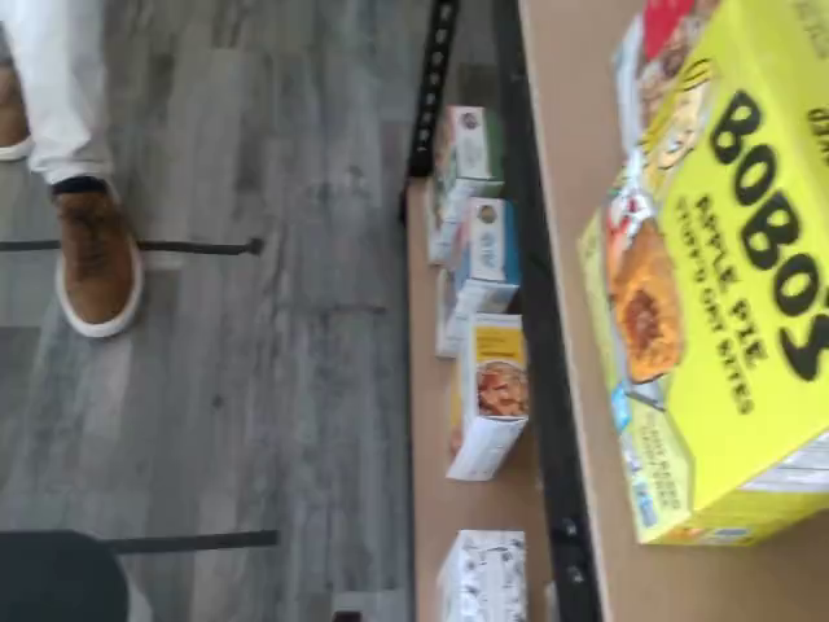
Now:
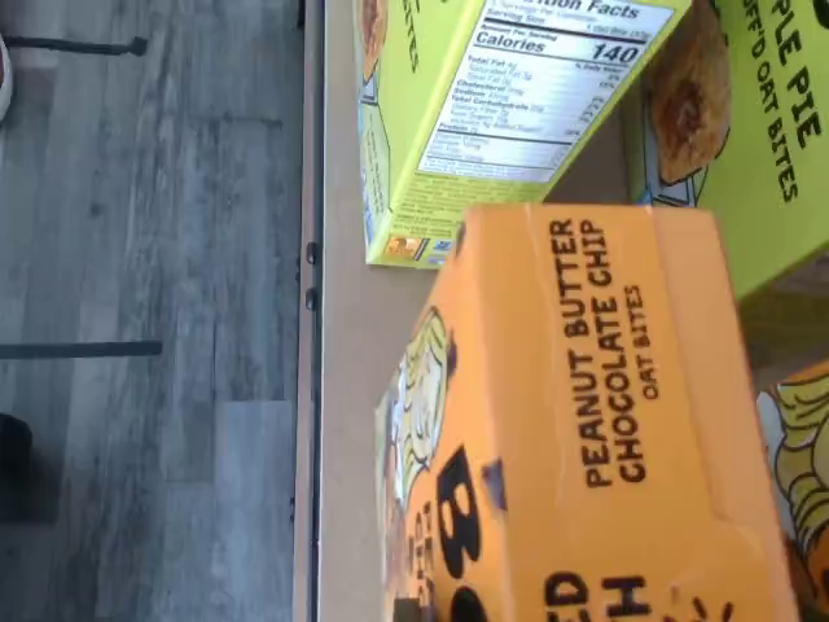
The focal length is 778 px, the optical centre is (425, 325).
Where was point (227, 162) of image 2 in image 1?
[337, 351]
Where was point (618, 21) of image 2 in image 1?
out of view
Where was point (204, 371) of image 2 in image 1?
[319, 561]
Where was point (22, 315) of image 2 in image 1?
[147, 507]
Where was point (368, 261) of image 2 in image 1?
[641, 541]
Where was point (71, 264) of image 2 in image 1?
[194, 455]
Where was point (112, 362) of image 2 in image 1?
[231, 554]
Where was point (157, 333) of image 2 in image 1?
[274, 523]
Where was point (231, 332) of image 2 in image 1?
[345, 519]
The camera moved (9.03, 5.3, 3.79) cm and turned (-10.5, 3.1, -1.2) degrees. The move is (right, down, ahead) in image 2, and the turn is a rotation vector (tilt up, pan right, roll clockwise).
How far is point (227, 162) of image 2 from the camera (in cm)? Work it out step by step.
Same point in image 1: (337, 351)
Lens distortion: small
With the camera's turn undone = (337, 351) rotated by (10.5, -3.1, 1.2) degrees = (294, 205)
Disparity in x = 294 - 227 = 67 px
Pixels from centre = 294 - 425 = -131 px
Depth = (focal length × move right - pixels from centre × move ahead) / disparity = (778 × 9.03 - (-131) × 3.79) / 67 = (7025.34 - (-496.49)) / 67 = 7521.83 / 67 = 112.3 cm
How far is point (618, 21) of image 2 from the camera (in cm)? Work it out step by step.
Same point in image 1: out of view, so can't triangulate
Depth ≈ 17.5 cm
